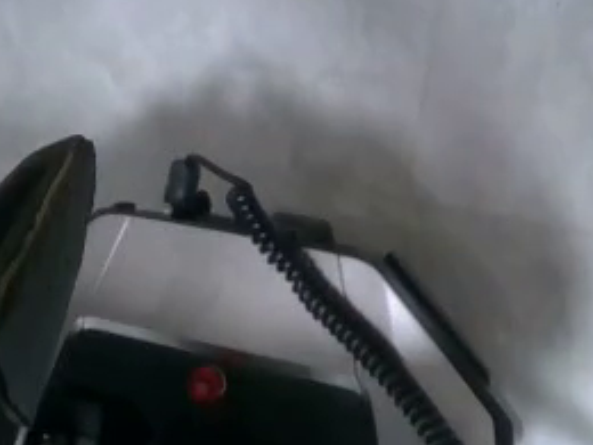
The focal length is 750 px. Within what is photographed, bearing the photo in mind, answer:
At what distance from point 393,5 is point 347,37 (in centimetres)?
5.8

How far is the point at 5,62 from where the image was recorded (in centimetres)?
91.3

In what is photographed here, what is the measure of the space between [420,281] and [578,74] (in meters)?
0.26

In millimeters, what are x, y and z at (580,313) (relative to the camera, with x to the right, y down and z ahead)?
(273, 87, 715)

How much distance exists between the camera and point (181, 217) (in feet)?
2.00

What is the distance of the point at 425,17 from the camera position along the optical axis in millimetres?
750

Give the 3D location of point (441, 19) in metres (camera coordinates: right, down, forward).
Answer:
(0.148, -0.207, 0.744)

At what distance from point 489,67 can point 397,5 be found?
115mm

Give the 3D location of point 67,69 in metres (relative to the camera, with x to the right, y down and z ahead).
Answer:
(-0.271, -0.182, 0.887)

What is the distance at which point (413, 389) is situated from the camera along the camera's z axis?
53.0 centimetres

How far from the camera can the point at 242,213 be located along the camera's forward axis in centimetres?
56.4

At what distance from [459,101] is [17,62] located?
53.4 centimetres

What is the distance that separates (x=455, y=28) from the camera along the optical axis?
29.13 inches

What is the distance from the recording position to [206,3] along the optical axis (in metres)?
0.83

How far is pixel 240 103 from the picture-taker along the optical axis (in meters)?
0.82

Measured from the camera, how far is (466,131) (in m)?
0.74

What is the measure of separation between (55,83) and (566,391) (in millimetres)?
661

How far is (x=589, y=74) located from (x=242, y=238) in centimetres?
38.0
